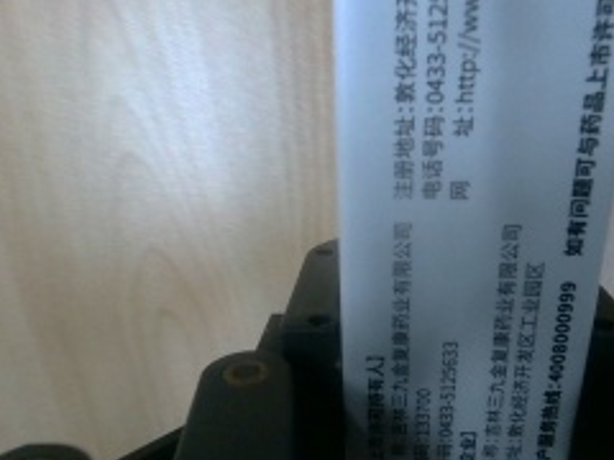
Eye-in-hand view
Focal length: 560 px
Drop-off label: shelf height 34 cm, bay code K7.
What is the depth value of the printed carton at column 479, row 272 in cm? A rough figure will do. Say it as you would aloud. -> Six centimetres
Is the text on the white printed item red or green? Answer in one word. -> Black
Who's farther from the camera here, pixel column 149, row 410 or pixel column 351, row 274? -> Pixel column 149, row 410
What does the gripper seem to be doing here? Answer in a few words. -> Gripping a white printed item
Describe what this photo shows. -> A white item printed with dark Chinese text and phone numbers stands on end in front of the camera, with the writing running sideways. Black gripper parts are visible along the bottom and beside it. Behind them is a pale wood-grain surface with a soft shine.
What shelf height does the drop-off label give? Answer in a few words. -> 34 cm
